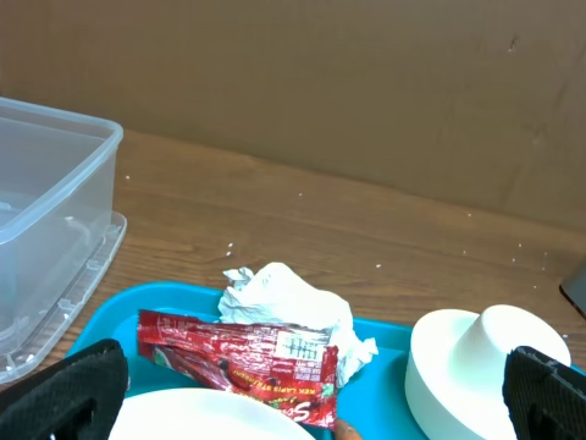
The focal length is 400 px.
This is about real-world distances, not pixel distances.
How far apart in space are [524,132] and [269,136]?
0.381 metres

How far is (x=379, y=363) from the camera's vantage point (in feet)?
1.023

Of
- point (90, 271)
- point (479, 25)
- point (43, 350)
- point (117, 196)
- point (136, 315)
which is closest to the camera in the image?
point (43, 350)

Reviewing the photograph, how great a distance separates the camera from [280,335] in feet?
0.886

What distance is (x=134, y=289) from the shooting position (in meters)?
0.303

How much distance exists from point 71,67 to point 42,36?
1.96 inches

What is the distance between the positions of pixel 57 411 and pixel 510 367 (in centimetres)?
9.6

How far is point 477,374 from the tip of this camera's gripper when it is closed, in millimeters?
188

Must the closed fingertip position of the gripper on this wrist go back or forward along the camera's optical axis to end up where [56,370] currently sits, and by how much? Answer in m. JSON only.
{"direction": "back", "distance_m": 0.018}

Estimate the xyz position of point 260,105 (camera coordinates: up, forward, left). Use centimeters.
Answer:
(16.6, 58.1, 4.6)

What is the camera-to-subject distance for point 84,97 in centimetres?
59.8

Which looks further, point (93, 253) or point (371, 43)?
point (371, 43)

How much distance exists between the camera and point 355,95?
56.0cm

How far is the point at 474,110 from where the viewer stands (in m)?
0.555

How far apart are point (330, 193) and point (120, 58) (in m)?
0.348

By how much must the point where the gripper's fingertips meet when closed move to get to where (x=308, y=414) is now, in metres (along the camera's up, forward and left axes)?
(-0.088, 0.152, -0.005)

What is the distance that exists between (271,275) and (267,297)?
1.8 centimetres

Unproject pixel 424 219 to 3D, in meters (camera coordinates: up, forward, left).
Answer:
(0.001, 0.554, -0.187)

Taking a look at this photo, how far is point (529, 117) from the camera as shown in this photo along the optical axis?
21.81 inches

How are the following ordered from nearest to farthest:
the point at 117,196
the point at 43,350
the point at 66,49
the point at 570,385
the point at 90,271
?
the point at 570,385 → the point at 43,350 → the point at 90,271 → the point at 117,196 → the point at 66,49

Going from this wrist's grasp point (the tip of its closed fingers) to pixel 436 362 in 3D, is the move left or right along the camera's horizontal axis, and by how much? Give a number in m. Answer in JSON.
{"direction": "right", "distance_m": 0.092}

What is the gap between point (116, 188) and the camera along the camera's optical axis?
457 millimetres

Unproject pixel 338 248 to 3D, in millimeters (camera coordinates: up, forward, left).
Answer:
(-32, 446, -52)

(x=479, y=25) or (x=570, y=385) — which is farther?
(x=479, y=25)

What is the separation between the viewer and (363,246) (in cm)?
46.1

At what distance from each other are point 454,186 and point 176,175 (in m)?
0.419
